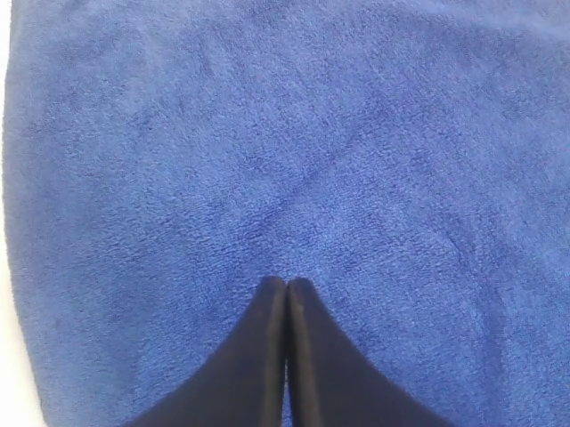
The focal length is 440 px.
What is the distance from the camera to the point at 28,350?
0.177m

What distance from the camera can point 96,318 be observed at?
0.570 feet

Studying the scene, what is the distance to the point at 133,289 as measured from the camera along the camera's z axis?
0.176m

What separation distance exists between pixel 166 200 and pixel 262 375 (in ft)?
0.406

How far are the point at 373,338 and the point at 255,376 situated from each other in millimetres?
104

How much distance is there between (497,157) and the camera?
18.1 centimetres

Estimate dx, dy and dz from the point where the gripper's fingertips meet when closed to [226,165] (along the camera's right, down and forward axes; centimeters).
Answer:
(-2.4, -4.5, 6.7)

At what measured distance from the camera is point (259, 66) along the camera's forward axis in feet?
0.654

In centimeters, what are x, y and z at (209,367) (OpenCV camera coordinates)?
(-1.2, 2.9, 7.4)

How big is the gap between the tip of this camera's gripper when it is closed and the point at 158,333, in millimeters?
72

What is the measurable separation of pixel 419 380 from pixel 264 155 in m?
0.105

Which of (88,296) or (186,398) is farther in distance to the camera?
(88,296)

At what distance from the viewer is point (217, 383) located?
0.069 metres

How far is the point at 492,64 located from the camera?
7.54 inches

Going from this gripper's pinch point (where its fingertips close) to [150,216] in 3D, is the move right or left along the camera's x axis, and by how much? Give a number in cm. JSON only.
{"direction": "left", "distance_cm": 5.5}

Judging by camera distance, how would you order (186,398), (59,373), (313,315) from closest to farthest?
(186,398), (313,315), (59,373)

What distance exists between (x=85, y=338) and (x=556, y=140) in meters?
0.204

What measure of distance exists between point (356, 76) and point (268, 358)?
14.7cm

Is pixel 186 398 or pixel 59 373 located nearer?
pixel 186 398

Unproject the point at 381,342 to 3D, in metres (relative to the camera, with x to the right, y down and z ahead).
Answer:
(0.036, 0.055, 0.164)

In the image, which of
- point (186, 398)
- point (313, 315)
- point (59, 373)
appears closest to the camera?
point (186, 398)

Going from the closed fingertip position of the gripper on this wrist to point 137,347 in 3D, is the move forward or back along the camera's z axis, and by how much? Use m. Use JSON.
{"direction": "forward", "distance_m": 0.049}

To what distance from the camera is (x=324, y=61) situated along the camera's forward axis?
0.197 metres

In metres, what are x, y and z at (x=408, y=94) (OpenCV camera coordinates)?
(0.054, -0.044, 0.191)

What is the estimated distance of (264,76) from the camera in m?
0.198
